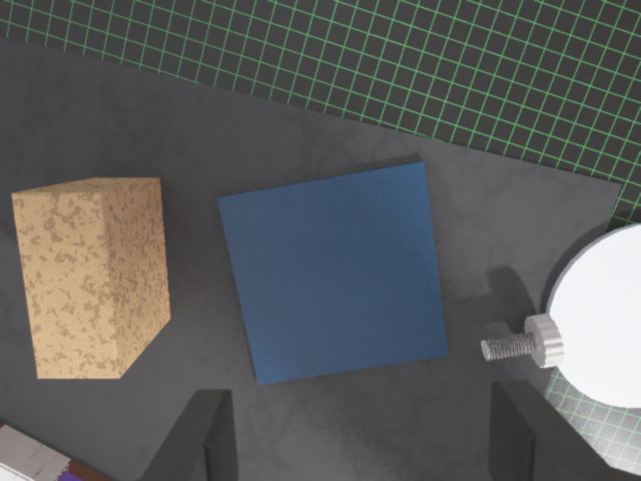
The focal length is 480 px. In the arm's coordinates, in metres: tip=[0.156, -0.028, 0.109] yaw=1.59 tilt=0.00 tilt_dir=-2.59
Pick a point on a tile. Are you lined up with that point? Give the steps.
Tile: at (337, 273)
Where the gripper would land: (343, 281)
Error right in the image ≈ -0.003 m
Error up in the image ≈ 0.004 m
Image right, in the arm's axes = (cos(yaw), sin(yaw)) = (cos(1.59), sin(1.59)) = (-0.019, 1.000)
Image up, in the arm's axes = (-sin(yaw), cos(yaw)) = (-1.000, -0.019)
Move = error right × image right + error up × image up = -0.003 × (-0.019, 1.000) + 0.004 × (-1.000, -0.019) = (-0.004, -0.003) m
New position = tip + move = (0.156, -0.028) + (-0.004, -0.003) = (0.152, -0.031) m
Distance to move = √((-0.004)² + (-0.003)²) = 0.005 m
Lined up (within 0.02 m)? 0.005 < 0.02, so yes
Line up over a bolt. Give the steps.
Bolt: at (533, 342)
Where the gripper would land: (343, 281)
Error right in the image ≈ 0.086 m
Error up in the image ≈ -0.029 m
Image right, in the arm's axes = (cos(yaw), sin(yaw)) = (cos(1.59), sin(1.59)) = (-0.019, 1.000)
Image up, in the arm's axes = (-sin(yaw), cos(yaw)) = (-1.000, -0.019)
Move = error right × image right + error up × image up = 0.086 × (-0.019, 1.000) + (-0.029) × (-1.000, -0.019) = (0.027, 0.087) m
New position = tip + move = (0.156, -0.028) + (0.027, 0.087) = (0.183, 0.059) m
Distance to move = √(0.027² + 0.087²) = 0.091 m
Lined up to begin with (within 0.02 m)? 0.091 ≥ 0.02, so no
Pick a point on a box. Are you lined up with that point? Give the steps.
Box: at (92, 273)
Where the gripper would land: (343, 281)
Error right in the image ≈ -0.090 m
Error up in the image ≈ 0.024 m
Image right, in the arm's axes = (cos(yaw), sin(yaw)) = (cos(1.59), sin(1.59)) = (-0.019, 1.000)
Image up, in the arm's axes = (-sin(yaw), cos(yaw)) = (-1.000, -0.019)
Move = error right × image right + error up × image up = -0.090 × (-0.019, 1.000) + 0.024 × (-1.000, -0.019) = (-0.022, -0.090) m
New position = tip + move = (0.156, -0.028) + (-0.022, -0.090) = (0.134, -0.118) m
Distance to move = √((-0.022)² + (-0.090)²) = 0.093 m
Lined up (within 0.02 m)? 0.093 ≥ 0.02, so no
